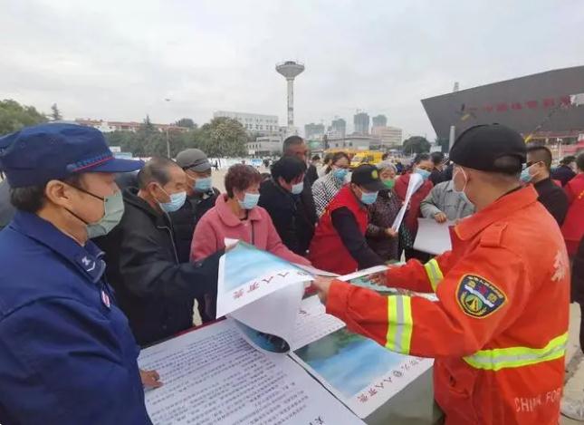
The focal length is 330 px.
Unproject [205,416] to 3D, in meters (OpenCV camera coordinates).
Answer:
(-0.25, 0.58, 0.94)

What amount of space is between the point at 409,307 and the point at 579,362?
2858 millimetres

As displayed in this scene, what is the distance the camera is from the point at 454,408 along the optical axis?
1013mm

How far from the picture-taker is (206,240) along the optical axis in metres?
1.89

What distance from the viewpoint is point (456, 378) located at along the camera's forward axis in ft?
3.22

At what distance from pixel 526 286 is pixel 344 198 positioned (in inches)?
57.2

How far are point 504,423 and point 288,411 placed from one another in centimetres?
61

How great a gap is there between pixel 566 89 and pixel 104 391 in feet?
118

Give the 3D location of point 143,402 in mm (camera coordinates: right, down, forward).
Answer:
(-376, 482, 834)

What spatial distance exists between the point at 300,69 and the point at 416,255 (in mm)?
57275

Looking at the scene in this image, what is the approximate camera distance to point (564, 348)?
999 millimetres

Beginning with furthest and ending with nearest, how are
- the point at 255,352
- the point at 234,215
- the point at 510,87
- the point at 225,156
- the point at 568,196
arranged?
the point at 225,156 → the point at 510,87 → the point at 568,196 → the point at 234,215 → the point at 255,352

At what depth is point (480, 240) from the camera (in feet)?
3.02

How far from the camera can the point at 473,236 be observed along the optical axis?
103 cm

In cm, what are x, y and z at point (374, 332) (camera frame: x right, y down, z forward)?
(22, 32, 88)

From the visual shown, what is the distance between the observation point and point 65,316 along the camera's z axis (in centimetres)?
68

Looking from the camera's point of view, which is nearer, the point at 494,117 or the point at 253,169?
the point at 253,169

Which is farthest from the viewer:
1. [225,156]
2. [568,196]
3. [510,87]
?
[225,156]

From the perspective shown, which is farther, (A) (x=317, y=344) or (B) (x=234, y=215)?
(B) (x=234, y=215)

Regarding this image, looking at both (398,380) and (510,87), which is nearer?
(398,380)

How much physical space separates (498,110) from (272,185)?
3606cm

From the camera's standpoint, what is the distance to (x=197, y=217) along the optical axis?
2902 mm

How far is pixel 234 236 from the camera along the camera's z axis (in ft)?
6.34
